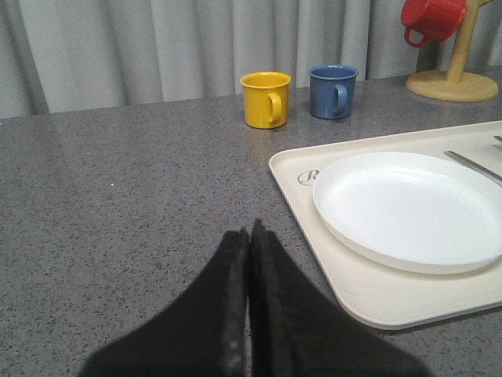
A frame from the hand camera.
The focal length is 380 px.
What's the range from the camera to the yellow mug at [266, 100] in metres? Round it.
Answer: The yellow mug at [266, 100] has a depth from the camera of 0.56 m.
Tell me the width of the yellow mug at [266, 100] in the real world. (in metres) Round it.
Answer: Side to side, the width of the yellow mug at [266, 100] is about 0.07 m.
